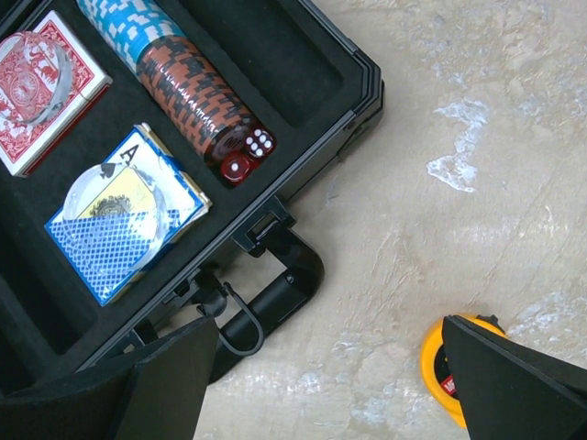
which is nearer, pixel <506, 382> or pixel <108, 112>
pixel <506, 382>

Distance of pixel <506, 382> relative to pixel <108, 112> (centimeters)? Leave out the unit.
26

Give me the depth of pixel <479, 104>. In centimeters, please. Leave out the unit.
24

